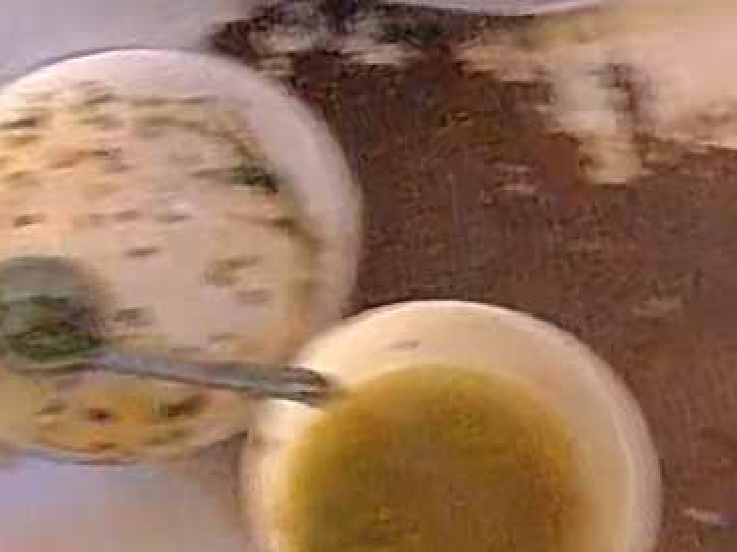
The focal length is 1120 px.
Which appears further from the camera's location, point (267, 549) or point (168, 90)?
point (168, 90)

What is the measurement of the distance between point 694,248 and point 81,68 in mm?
312

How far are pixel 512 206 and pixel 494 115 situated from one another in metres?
0.06

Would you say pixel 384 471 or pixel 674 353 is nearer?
pixel 384 471

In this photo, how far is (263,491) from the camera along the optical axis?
444 millimetres

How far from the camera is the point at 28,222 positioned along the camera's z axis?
54.9 cm

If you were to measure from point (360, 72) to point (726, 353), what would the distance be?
0.802 ft

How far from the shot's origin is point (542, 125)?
0.60 meters

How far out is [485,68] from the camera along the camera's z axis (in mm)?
617

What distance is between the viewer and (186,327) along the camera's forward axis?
0.56 metres

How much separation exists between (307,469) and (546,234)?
188 millimetres

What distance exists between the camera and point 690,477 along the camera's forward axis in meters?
0.52

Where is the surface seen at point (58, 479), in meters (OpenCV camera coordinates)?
(-0.152, 0.099, 0.534)

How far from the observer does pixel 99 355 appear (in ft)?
1.71

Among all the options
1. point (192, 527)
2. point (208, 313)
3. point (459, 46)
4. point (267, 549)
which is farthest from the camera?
point (459, 46)

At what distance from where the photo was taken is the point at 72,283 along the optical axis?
21.58 inches

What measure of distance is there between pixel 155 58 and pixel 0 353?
156 mm

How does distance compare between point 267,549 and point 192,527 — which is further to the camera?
point 192,527

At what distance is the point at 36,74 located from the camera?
51.9 cm

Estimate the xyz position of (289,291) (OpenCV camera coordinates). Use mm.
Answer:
(-38, 8, 537)

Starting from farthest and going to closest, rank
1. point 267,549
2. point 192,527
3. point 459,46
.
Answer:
point 459,46 > point 192,527 > point 267,549

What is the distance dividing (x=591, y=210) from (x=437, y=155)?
0.09 metres

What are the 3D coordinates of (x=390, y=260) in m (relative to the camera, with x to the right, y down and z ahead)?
(0.011, -0.008, 0.575)
